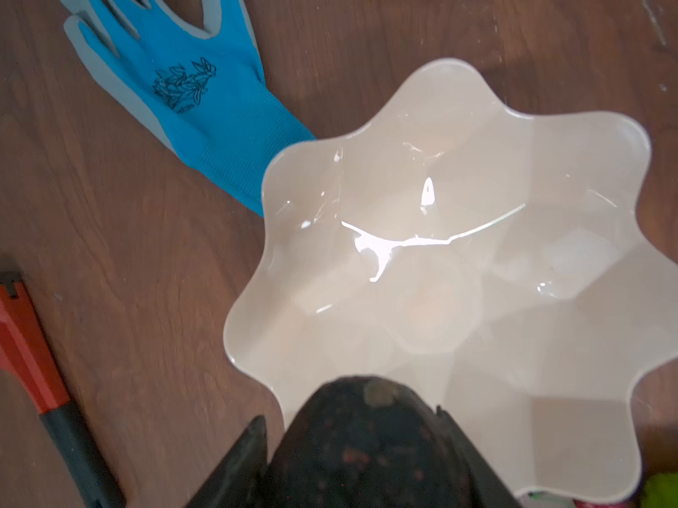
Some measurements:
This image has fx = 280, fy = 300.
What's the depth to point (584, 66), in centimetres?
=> It's roughly 19.7 centimetres from the lens.
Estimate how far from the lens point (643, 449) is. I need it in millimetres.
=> Its depth is about 210 millimetres.
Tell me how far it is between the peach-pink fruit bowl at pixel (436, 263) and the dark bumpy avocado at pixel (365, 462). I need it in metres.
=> It comes to 0.167 metres.
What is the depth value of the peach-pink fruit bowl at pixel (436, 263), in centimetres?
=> Around 21.1 centimetres.
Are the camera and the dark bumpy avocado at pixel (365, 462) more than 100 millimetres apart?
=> No
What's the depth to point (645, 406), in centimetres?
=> Roughly 20.7 centimetres from the viewpoint.
